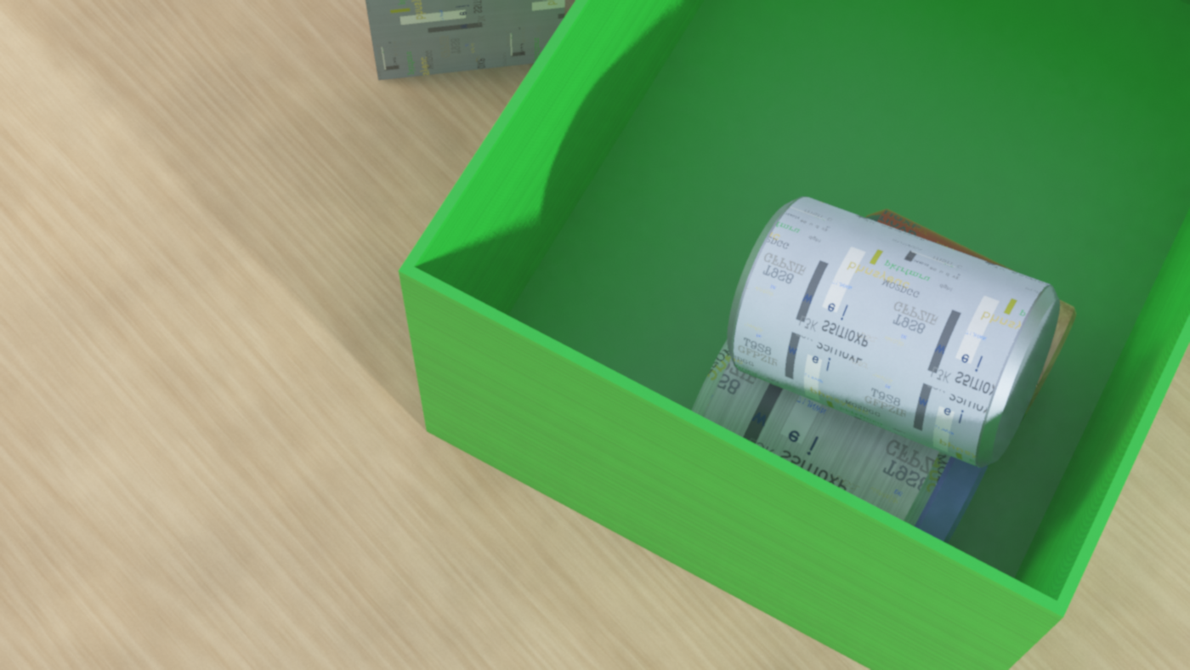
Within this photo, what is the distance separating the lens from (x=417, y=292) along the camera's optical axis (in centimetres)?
67.0

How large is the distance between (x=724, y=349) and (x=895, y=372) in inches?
4.01

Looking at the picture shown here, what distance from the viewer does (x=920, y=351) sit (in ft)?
2.214

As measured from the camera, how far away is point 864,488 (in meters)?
0.749

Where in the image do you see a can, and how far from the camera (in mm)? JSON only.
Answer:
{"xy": [892, 329], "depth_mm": 679}

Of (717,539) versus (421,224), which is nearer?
(717,539)

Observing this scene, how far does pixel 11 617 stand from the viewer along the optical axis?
0.781 m

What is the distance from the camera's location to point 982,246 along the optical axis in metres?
0.857

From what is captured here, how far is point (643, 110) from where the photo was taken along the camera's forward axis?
881 mm

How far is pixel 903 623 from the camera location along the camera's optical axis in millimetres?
708

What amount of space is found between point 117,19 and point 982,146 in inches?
16.60

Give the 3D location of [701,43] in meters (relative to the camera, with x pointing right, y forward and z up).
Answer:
(0.052, 0.896, 0.141)

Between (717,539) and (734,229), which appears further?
(734,229)

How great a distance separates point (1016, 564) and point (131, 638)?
0.380 meters

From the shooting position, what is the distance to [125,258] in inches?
33.36

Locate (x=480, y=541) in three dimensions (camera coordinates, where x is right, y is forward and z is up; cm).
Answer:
(-5.0, 79.9, -8.9)

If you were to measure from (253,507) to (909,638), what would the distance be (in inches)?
11.29

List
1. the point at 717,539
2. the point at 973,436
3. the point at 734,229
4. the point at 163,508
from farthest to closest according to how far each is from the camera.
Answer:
the point at 734,229 → the point at 163,508 → the point at 717,539 → the point at 973,436
